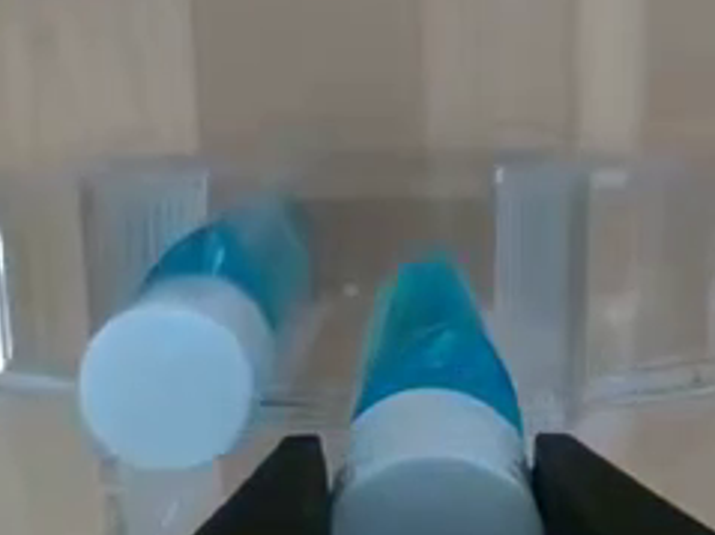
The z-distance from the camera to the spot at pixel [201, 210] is 8.3 in.
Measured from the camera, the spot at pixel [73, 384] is 8.7 in away.
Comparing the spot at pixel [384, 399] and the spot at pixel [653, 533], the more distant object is the spot at pixel [384, 399].
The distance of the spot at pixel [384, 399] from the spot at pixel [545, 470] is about 0.8 in.
